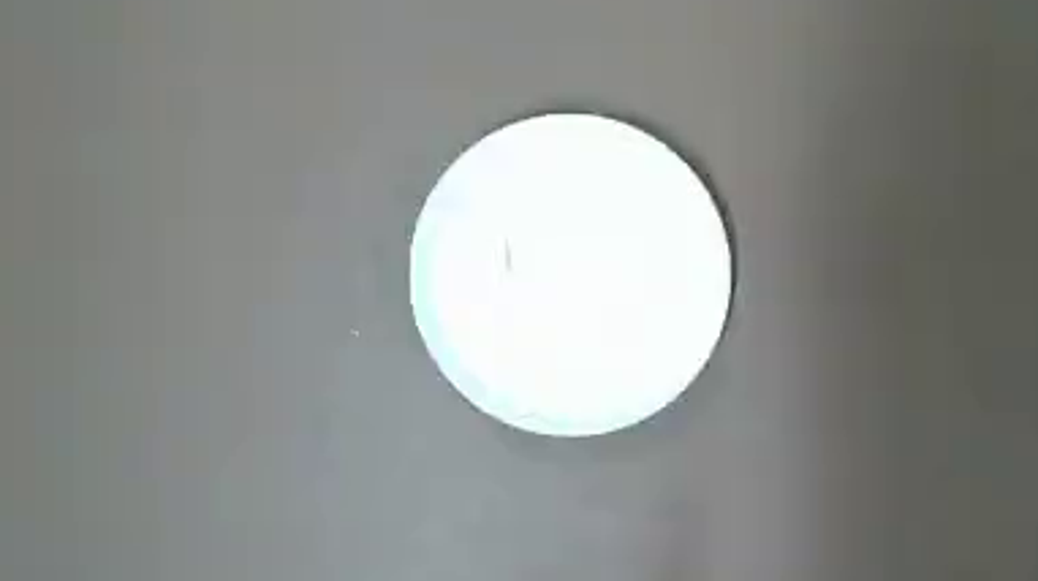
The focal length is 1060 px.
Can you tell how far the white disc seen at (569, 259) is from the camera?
Around 61.6 cm.
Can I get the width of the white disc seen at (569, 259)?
Around 18.4 cm.
